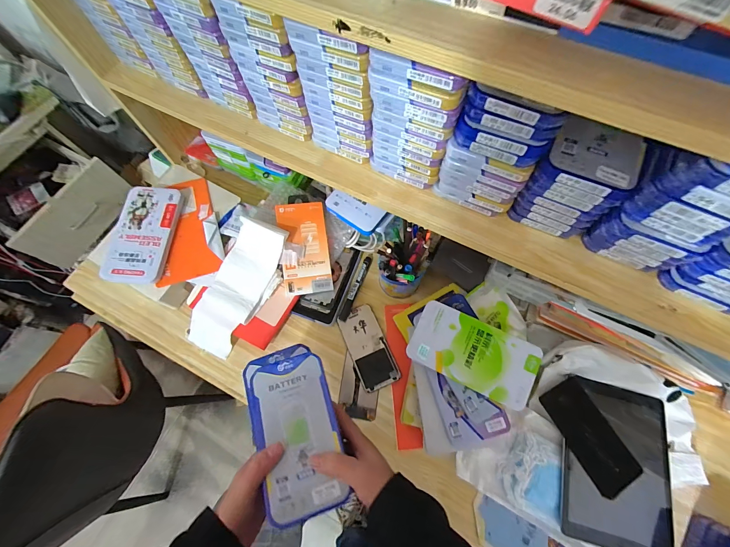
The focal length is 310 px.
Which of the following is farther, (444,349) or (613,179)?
(444,349)

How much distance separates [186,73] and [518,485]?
875 millimetres

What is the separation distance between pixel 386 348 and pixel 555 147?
0.43 meters

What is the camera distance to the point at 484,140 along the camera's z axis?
1.083ft

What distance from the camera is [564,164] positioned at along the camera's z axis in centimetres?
33.2

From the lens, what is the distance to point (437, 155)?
389mm

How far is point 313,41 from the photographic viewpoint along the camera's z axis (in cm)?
32.8

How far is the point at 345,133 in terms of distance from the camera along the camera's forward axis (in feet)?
1.43

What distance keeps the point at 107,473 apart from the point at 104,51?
2.941 feet

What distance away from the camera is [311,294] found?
0.63m

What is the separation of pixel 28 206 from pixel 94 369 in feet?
4.30

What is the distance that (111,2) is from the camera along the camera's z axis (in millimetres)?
457

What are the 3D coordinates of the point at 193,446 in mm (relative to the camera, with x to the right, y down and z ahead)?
(-685, 692, 1241)

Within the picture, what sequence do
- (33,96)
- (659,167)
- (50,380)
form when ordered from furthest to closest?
1. (33,96)
2. (50,380)
3. (659,167)

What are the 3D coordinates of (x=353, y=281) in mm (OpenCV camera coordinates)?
(-23, 16, 650)

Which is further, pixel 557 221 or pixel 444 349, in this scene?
pixel 444 349

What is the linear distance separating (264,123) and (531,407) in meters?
0.67

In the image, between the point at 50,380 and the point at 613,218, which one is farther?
the point at 50,380

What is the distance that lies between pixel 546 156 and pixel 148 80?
2.342 ft

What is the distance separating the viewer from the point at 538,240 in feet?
1.38

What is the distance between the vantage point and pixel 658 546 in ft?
1.67

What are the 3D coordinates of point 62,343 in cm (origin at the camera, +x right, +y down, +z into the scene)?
(-104.0, 24.0, 106.9)

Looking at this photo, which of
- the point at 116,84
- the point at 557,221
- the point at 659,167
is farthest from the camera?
the point at 116,84
